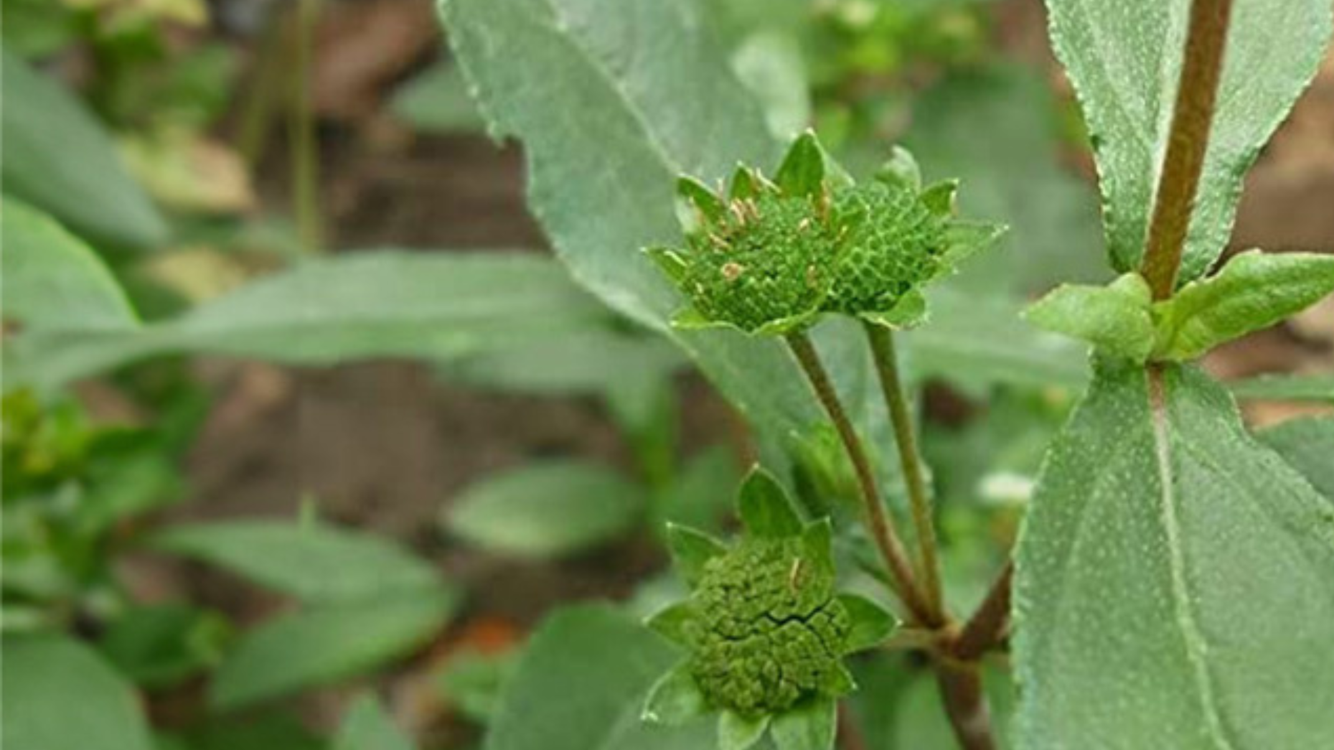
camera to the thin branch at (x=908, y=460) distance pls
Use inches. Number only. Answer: 6.7
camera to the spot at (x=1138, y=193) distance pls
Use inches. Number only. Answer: 6.4
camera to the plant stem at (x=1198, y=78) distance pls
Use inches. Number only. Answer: 6.0
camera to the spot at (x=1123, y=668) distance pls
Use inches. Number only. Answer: 5.8
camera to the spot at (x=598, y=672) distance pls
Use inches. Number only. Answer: 7.9
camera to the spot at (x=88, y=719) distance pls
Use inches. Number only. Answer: 8.9
